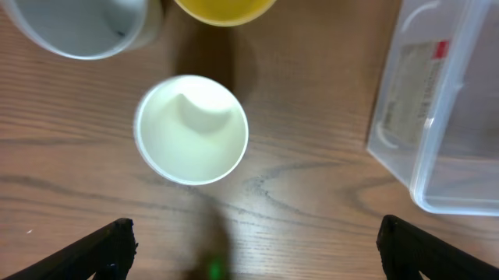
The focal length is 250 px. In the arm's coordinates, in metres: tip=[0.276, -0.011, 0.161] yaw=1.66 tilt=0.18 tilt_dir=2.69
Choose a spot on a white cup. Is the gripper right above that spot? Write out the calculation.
White cup: at (191, 121)
Going straight down, the gripper lands at: (234, 123)
Error right in the image ≈ -0.044 m
Error up in the image ≈ 0.003 m
Image right, in the arm's axes = (cos(yaw), sin(yaw)) = (cos(1.66), sin(1.66)) = (-0.089, 0.996)
Image up, in the arm's axes = (-sin(yaw), cos(yaw)) = (-0.996, -0.089)
Move = error right × image right + error up × image up = -0.044 × (-0.089, 0.996) + 0.003 × (-0.996, -0.089) = (0.001, -0.044) m
New position = tip + move = (0.276, -0.011) + (0.001, -0.044) = (0.277, -0.055) m
Length of the move = √(0.001² + (-0.044)²) = 0.044 m
Lined up (within 0.02 m)? 0.044 ≥ 0.02, so no
